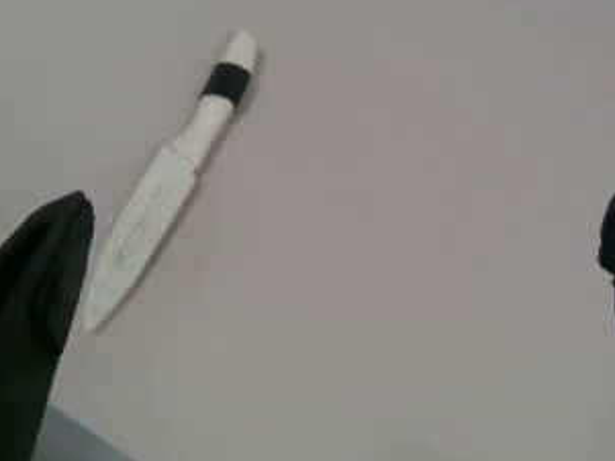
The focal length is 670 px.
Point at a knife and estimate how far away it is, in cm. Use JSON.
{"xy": [172, 188], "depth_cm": 36.7}
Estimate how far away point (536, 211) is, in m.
0.379
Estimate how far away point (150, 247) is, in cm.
35.6
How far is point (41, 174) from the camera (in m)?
0.374
